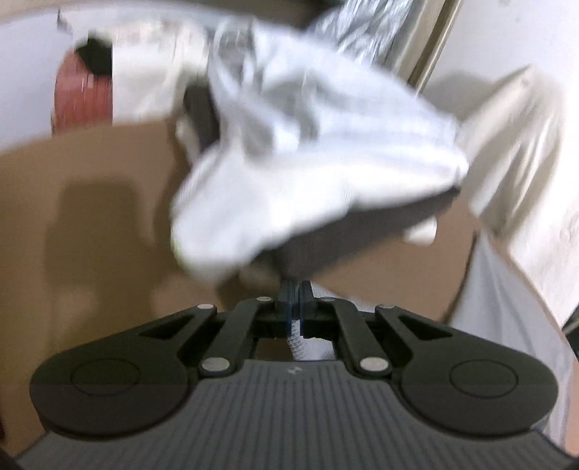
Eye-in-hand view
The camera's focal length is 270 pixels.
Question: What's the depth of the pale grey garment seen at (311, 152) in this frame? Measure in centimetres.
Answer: 20.8 cm

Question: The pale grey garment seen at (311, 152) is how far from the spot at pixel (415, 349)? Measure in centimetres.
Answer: 17.2 cm

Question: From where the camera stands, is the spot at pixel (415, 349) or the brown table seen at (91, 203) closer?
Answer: the spot at pixel (415, 349)

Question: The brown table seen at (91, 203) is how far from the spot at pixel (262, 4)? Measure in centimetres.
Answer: 70.8 cm

